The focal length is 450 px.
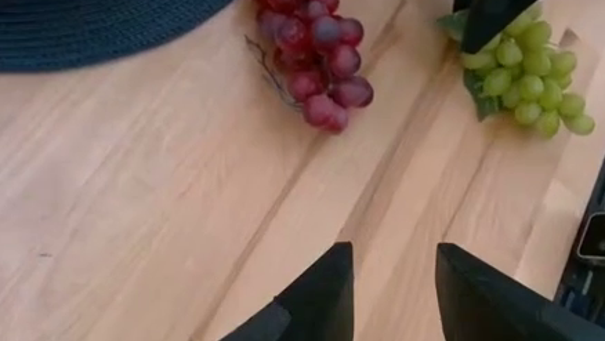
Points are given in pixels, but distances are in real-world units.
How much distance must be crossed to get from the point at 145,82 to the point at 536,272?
31.2cm

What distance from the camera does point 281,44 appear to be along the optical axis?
25.9cm

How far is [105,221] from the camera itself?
0.256 m

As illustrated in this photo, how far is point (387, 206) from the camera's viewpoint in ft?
1.003

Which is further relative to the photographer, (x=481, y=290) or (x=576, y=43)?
(x=576, y=43)

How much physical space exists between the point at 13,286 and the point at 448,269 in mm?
233

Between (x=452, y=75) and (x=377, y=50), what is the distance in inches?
2.56

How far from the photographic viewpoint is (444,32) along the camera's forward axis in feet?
1.135

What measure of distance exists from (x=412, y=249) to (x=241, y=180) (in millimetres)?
126

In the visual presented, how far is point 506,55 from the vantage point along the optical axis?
12.06 inches

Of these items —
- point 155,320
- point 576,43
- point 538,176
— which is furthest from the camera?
point 576,43

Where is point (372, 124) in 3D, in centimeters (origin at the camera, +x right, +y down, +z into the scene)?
(5.0, -3.2, 31.3)

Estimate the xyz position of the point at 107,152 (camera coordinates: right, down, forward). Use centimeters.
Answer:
(-10.8, -1.0, 26.2)

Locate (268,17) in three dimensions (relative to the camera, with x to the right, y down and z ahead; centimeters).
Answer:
(-1.9, -9.0, 27.1)

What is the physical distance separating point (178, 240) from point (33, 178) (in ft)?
0.262

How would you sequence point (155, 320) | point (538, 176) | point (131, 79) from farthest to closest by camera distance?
point (538, 176) > point (131, 79) > point (155, 320)

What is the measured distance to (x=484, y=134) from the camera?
34.1 centimetres

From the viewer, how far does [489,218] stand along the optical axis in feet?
1.077

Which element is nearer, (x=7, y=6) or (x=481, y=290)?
(x=481, y=290)

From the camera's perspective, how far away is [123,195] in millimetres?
261

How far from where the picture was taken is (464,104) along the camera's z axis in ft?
1.116

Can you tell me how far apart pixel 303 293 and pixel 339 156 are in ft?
0.748

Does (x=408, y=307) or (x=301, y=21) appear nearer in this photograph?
(x=301, y=21)
